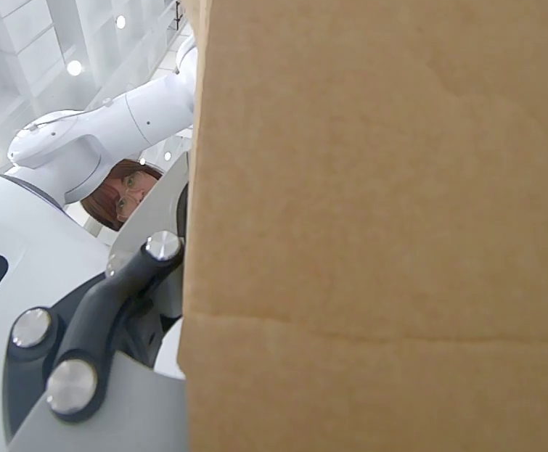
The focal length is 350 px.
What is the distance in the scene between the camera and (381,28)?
0.067 meters

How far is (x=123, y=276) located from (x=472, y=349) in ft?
0.213

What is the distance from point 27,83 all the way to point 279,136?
5.156 metres

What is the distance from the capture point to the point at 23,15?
3.374 meters

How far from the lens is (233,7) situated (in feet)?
0.217

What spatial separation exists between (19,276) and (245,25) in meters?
0.362

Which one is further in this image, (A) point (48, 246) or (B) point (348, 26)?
(A) point (48, 246)

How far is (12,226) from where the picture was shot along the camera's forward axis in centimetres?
32.3

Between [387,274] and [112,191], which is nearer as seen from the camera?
[387,274]

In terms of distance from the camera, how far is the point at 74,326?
65 millimetres

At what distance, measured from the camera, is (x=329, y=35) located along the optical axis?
67mm

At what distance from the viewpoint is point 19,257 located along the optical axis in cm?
32.1

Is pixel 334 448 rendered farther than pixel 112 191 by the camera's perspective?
No

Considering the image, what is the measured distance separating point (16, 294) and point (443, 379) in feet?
1.225

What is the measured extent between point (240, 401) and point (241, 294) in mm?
15

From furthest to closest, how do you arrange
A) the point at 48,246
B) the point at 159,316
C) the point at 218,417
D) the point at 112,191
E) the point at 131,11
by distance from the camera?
the point at 131,11 > the point at 112,191 > the point at 48,246 > the point at 159,316 > the point at 218,417

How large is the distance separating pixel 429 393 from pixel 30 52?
17.169 feet

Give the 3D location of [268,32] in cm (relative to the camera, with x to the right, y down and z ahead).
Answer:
(-0.1, -4.0, 6.6)

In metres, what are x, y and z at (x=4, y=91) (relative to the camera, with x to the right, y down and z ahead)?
(-3.441, -1.637, 3.662)

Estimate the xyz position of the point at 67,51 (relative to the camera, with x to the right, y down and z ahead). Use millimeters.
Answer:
(-3036, -2505, 4288)

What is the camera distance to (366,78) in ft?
0.214

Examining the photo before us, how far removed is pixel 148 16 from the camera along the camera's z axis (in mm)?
5542

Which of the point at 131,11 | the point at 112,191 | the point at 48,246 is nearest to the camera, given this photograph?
the point at 48,246
